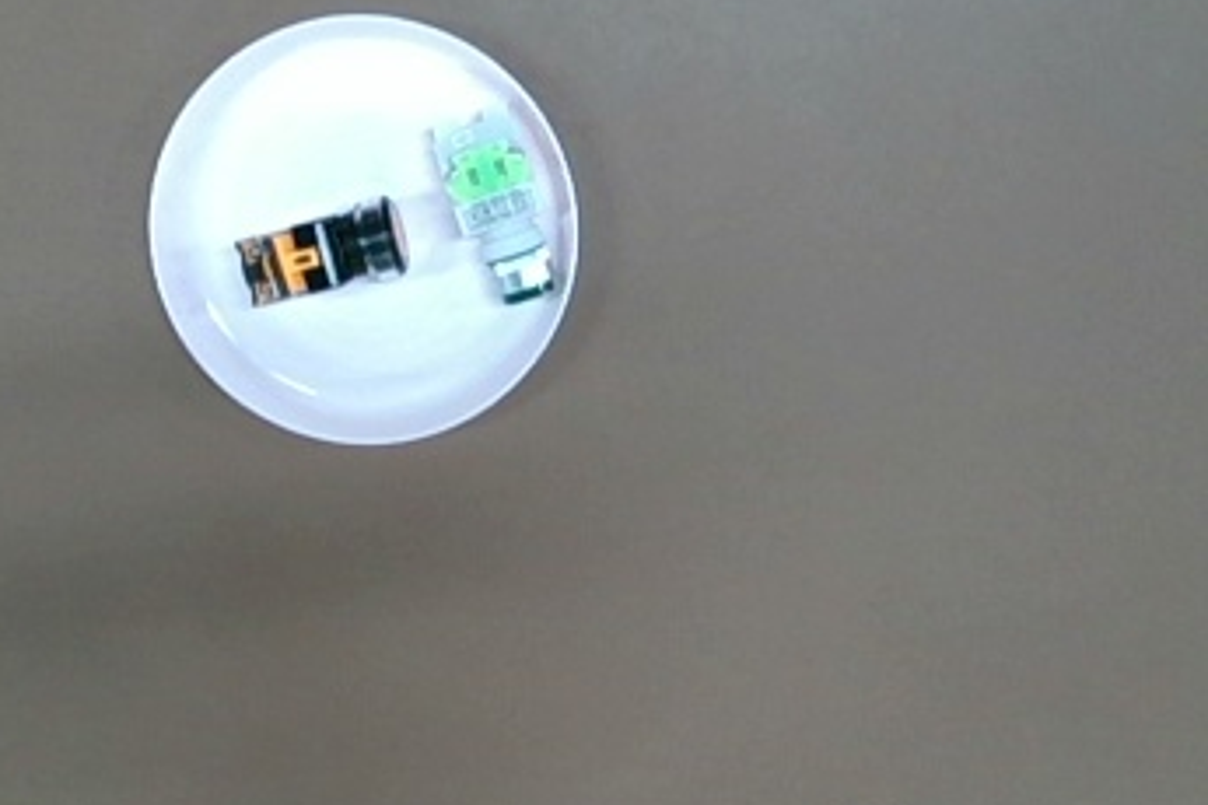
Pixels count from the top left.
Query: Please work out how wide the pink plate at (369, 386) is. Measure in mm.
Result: 185 mm.
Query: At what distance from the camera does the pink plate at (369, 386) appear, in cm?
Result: 60.6 cm.
